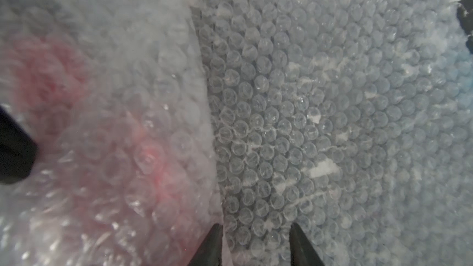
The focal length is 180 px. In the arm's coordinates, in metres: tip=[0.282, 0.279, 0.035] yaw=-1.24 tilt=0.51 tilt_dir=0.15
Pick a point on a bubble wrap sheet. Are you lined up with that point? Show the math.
Bubble wrap sheet: pixel (352, 140)
Going straight down, the gripper lands at: (254, 213)
Offset right in the picture ≈ 0.067 m
Offset up in the picture ≈ 0.044 m
Picture right, in the arm's axes = (cos(yaw), sin(yaw)) = (cos(-1.24), sin(-1.24)) = (0.325, -0.946)
Picture up, in the arm's axes = (-sin(yaw), cos(yaw)) = (0.946, 0.325)
Move = offset right × picture right + offset up × picture up = 0.067 × (0.325, -0.946) + 0.044 × (0.946, 0.325) = (0.063, -0.049) m
Target = tip + move = (0.282, 0.279) + (0.063, -0.049) = (0.345, 0.230) m
Length of the move = √(0.063² + (-0.049)²) = 0.080 m
Lined up (within 0.02 m)? 0.080 ≥ 0.02, so no
